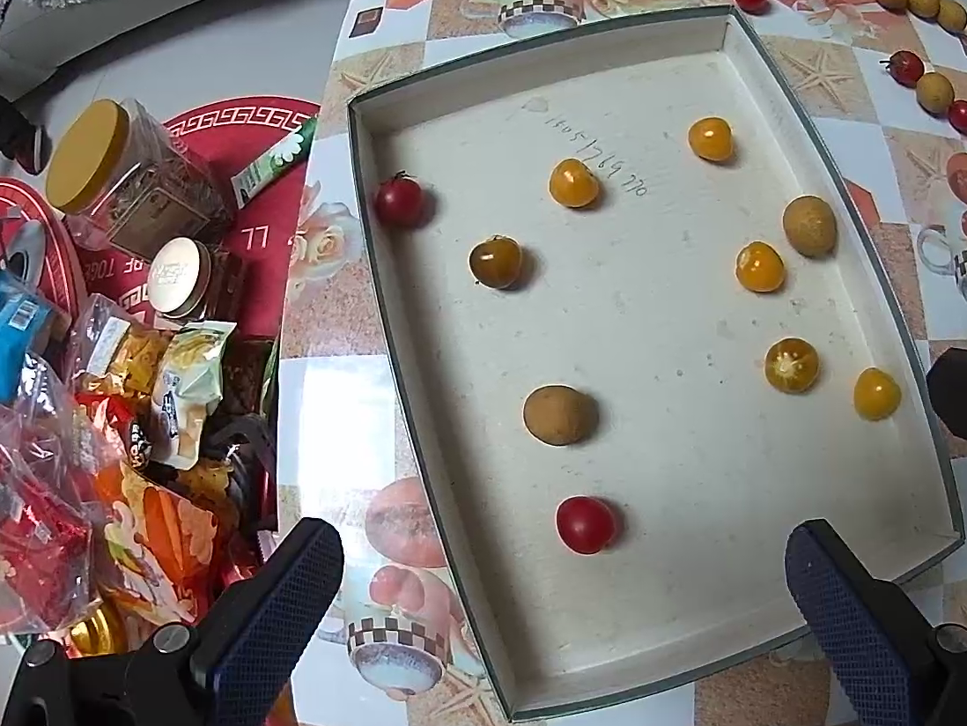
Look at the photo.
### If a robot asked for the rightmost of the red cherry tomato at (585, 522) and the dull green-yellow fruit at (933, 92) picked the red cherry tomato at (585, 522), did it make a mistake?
Yes.

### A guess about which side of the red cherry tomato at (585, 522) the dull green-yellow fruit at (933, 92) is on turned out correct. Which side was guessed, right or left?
Right.

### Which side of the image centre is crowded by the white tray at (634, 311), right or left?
Right.

